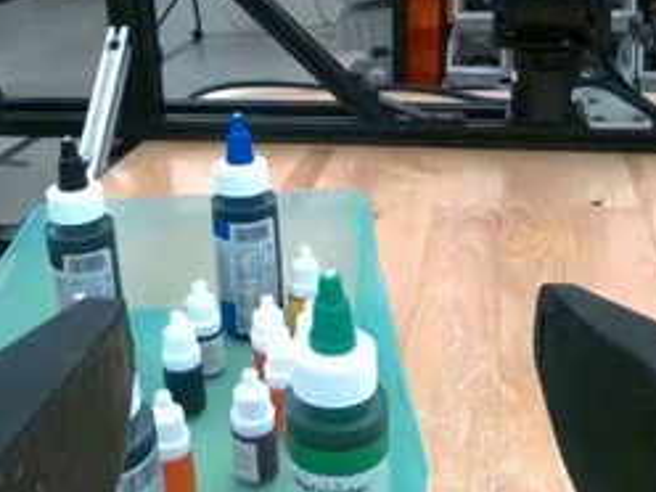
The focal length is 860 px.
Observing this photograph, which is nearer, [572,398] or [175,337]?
[572,398]

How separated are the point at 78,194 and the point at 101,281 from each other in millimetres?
45

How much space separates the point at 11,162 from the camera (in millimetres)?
3109

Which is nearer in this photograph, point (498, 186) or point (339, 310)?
point (339, 310)

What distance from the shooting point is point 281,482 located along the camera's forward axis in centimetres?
36.5

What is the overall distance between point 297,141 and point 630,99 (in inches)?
11.23

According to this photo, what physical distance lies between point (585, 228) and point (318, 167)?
224 mm

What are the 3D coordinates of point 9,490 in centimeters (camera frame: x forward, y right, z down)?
(6.5, -2.4, 1.9)

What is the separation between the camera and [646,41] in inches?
90.31

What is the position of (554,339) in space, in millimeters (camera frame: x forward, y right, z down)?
(104, 26, 11)

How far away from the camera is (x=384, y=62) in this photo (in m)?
2.89

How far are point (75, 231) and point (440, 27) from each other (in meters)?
2.42

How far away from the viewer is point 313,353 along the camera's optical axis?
27.3cm

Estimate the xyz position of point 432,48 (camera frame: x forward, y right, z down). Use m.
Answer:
(2.720, 0.327, -0.630)

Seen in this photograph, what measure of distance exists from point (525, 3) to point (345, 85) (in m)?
0.17

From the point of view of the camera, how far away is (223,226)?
42.6cm

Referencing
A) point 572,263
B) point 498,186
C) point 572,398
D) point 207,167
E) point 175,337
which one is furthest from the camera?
point 207,167

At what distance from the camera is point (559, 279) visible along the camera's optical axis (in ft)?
1.71

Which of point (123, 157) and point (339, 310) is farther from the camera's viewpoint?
point (123, 157)

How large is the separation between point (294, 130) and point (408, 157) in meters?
0.11

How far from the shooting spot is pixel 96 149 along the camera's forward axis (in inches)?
28.12

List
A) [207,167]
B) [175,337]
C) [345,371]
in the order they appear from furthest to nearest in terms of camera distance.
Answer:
1. [207,167]
2. [175,337]
3. [345,371]

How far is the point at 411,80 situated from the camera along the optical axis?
2.79 m
